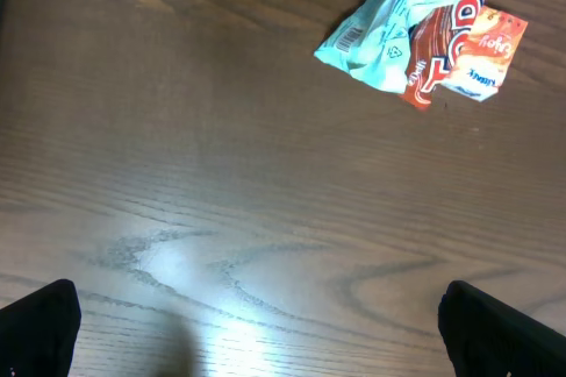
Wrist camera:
> If the end effector should aim straight at the packet at (477,76), what in-plane move is needed? Measure in centimeters. Round it. Format: JSON Count right and up as positive.
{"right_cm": 18, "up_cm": 0}
> What is the projected distance from the fingertips to the packet at (477,76) along the approach direction? Measure in centimeters. Round it. Format: JSON
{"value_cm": 25}
